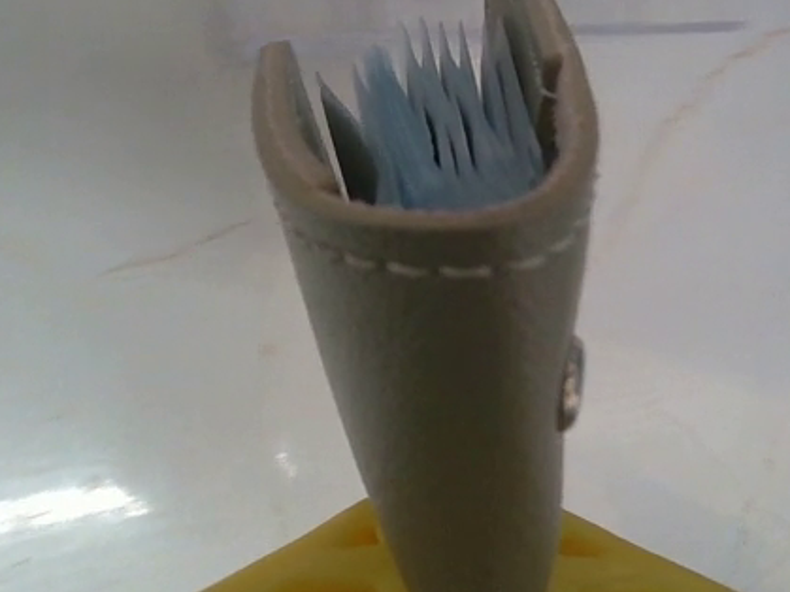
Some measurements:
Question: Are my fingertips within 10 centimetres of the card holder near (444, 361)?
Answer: yes

